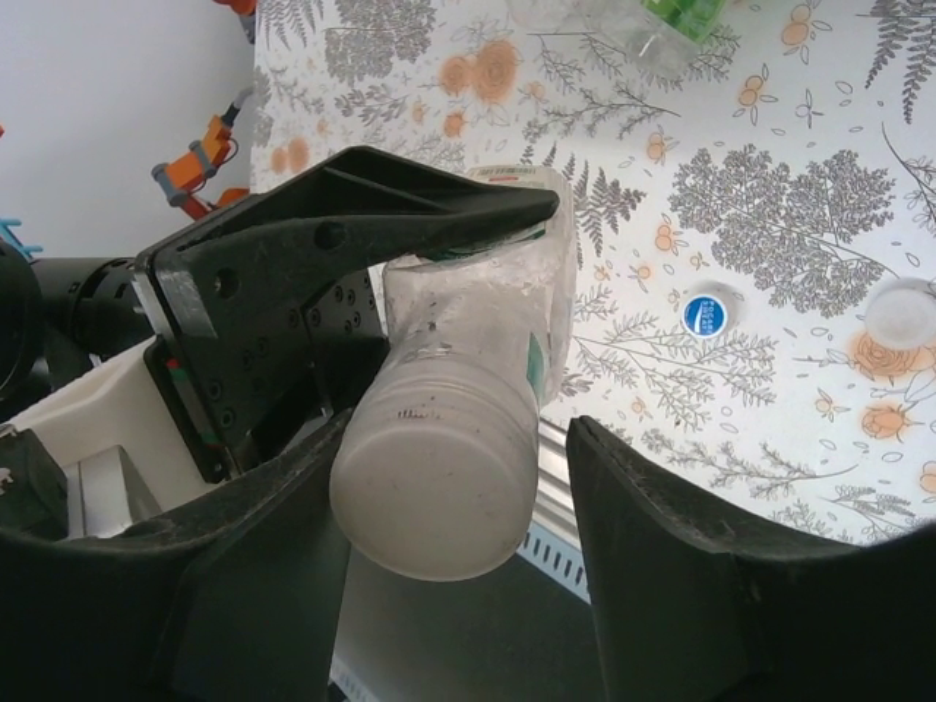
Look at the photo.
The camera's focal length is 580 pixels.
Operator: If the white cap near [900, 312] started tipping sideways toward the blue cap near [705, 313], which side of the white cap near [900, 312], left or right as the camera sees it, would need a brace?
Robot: left
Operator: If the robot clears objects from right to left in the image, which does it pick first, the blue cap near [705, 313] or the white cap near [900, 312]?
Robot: the white cap
